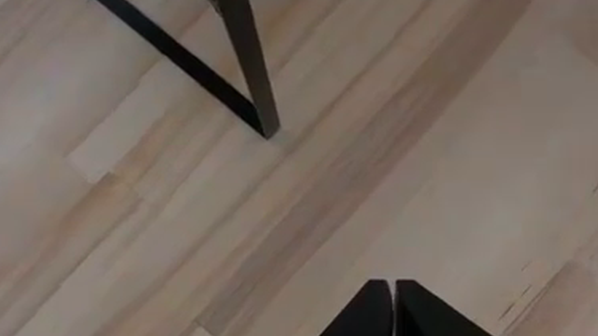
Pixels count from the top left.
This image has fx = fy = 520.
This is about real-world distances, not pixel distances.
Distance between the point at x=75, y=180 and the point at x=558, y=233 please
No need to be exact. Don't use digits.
Two hundred seventy-six millimetres.
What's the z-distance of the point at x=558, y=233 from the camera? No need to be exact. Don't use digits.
Two hundred eighty-three millimetres.
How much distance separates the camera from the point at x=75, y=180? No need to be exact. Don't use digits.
Three hundred two millimetres.
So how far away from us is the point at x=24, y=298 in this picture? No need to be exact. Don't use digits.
Two hundred eighty-eight millimetres.
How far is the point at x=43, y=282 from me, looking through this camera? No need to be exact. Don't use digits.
Two hundred ninety millimetres.
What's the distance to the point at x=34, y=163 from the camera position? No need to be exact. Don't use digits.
Three hundred five millimetres.
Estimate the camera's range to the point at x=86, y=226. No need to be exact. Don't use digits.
Two hundred ninety-six millimetres.
